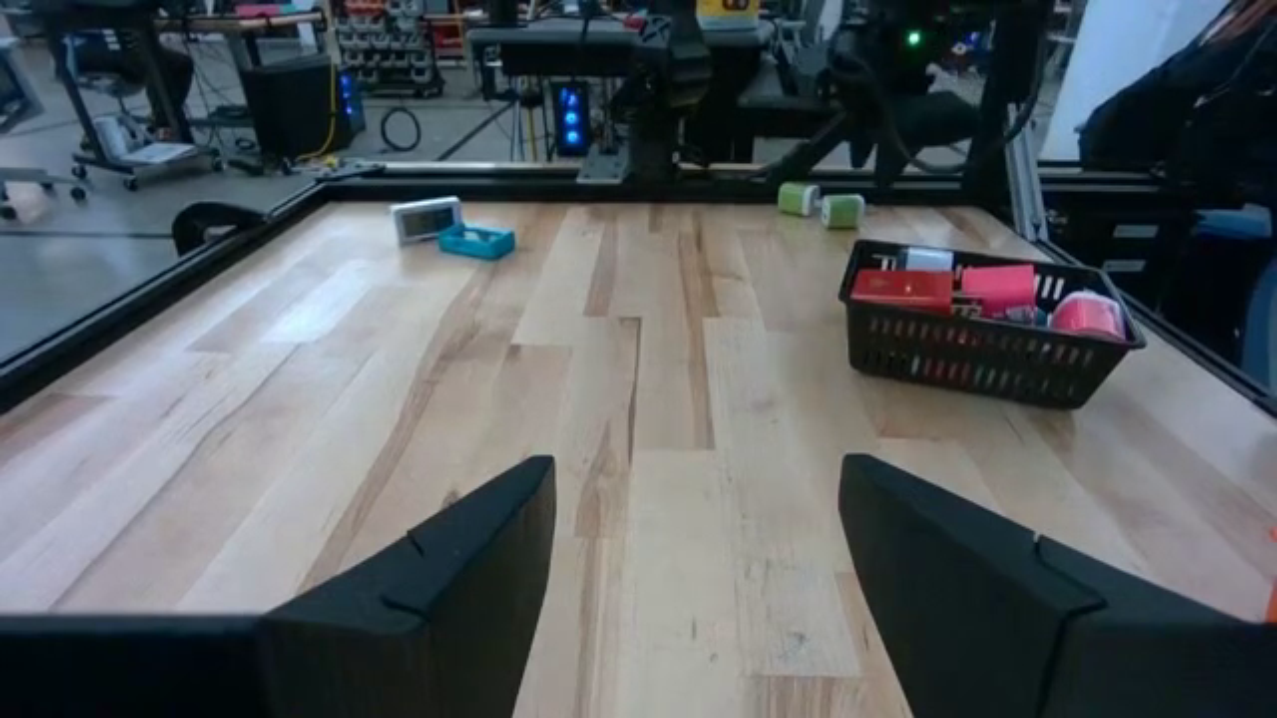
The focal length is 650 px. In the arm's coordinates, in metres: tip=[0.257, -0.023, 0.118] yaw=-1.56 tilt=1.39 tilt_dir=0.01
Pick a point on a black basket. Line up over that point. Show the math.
Black basket: pixel (990, 328)
Spot straight below the gripper: below the picture
Error right in the picture: about 0.171 m
Error up in the picture: about 0.216 m
Picture right, in the arm's axes = (cos(yaw), sin(yaw)) = (cos(-1.56), sin(-1.56)) = (0.011, -1.000)
Picture up, in the arm's axes = (-sin(yaw), cos(yaw)) = (1.000, 0.011)
Move = error right * picture right + error up * picture up = 0.171 * (0.011, -1.000) + 0.216 * (1.000, 0.011) = (0.218, -0.169) m
Goal = tip + move = (0.257, -0.023) + (0.218, -0.169) = (0.475, -0.192) m
Distance to move = sqrt(0.218^2 + (-0.169)^2) = 0.276 m
Lined up to begin with (within 0.02 m)? 0.276 >= 0.02, so no
